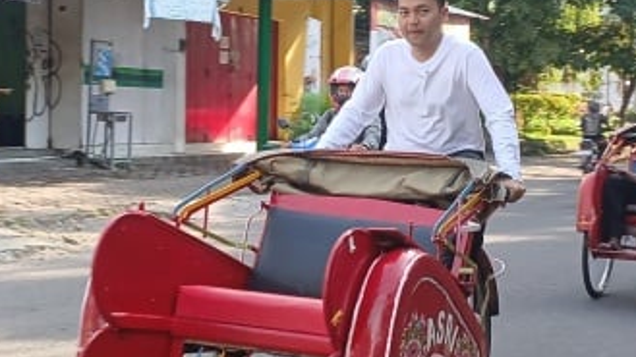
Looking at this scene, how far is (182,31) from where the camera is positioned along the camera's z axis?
74.1 feet

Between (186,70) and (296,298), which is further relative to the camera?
(186,70)

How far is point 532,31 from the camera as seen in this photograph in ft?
92.7

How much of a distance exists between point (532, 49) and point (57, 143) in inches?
494

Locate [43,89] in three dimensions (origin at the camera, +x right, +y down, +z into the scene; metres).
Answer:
(-4.10, -1.33, 19.74)

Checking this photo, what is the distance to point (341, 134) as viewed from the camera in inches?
221

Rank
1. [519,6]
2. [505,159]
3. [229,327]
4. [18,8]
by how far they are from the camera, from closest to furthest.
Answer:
[229,327] < [505,159] < [18,8] < [519,6]

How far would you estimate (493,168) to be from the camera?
4759 millimetres

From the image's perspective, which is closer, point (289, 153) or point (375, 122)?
point (289, 153)

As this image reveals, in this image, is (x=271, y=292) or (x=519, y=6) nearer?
(x=271, y=292)

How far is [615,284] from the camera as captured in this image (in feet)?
34.4

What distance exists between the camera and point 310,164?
5.00 m

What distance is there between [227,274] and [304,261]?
0.30 metres

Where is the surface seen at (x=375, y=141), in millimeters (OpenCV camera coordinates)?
(306, -193, 6885)

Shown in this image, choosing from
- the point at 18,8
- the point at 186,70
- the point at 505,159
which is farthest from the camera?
the point at 186,70

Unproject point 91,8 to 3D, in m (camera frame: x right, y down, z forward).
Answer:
(-3.44, -2.59, 20.13)

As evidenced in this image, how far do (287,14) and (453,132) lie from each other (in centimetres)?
2129

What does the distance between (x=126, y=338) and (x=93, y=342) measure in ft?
0.43

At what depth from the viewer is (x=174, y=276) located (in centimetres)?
444

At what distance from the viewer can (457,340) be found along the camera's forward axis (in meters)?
4.38

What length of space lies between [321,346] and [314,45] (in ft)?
72.3

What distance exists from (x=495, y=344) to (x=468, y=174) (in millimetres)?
3239

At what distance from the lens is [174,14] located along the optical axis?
1720cm
